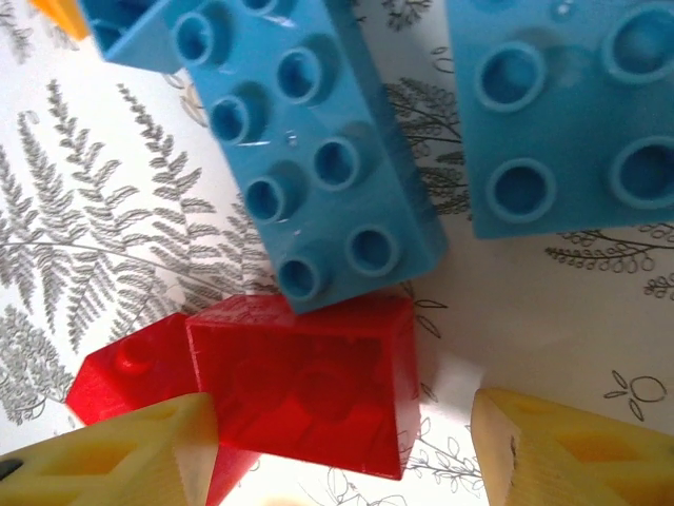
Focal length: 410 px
To center the blue lego at pixel <565, 81> on the gripper's axis, what sideways and vertical motion is required?
(A) right 1.2 inches; up 2.7 inches
(B) left 1.2 inches; up 2.7 inches
(C) left 1.2 inches; down 2.7 inches
(D) right 1.2 inches; down 2.7 inches
-> (A) right 1.2 inches; up 2.7 inches
